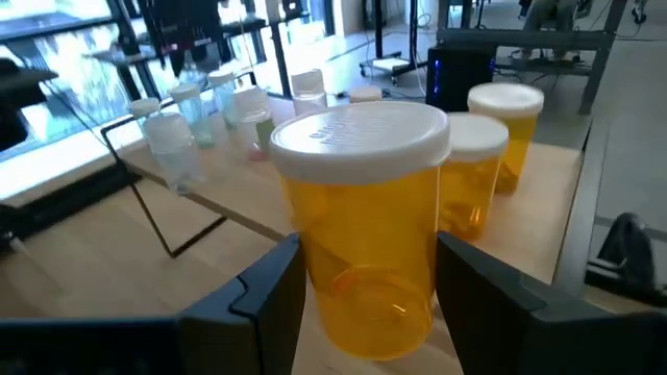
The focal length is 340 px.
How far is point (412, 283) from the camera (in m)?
0.09
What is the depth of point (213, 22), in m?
2.17
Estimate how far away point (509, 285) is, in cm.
6.9
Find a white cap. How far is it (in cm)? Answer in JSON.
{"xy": [360, 144], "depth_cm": 7.8}
